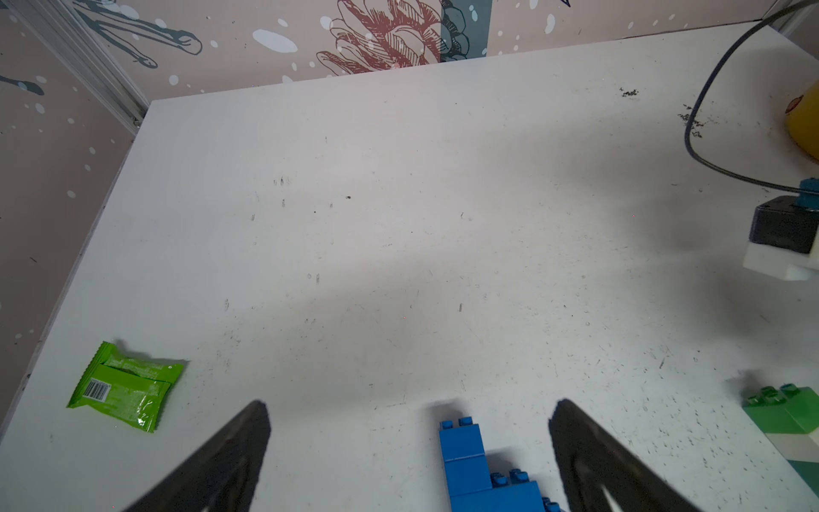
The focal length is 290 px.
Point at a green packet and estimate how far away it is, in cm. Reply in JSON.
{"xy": [123, 386], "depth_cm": 25.9}
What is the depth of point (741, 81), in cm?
45.3
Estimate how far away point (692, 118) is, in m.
0.42
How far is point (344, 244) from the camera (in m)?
0.34
